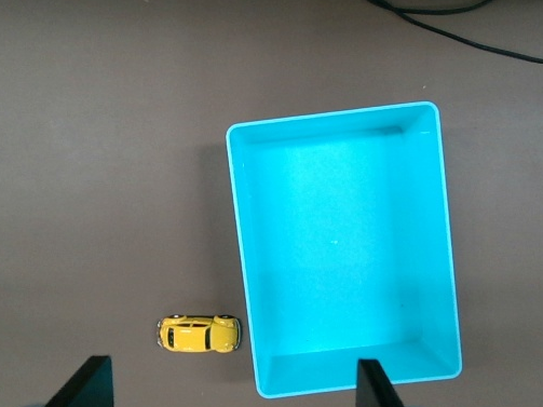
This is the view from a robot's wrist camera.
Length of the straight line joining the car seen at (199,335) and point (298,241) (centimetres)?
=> 18.2 cm
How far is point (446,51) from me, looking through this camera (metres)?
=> 0.567 m
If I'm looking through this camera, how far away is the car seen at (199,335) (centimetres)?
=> 54.5 cm
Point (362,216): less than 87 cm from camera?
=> yes
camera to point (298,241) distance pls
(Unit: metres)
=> 0.570 m
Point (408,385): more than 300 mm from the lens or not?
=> yes
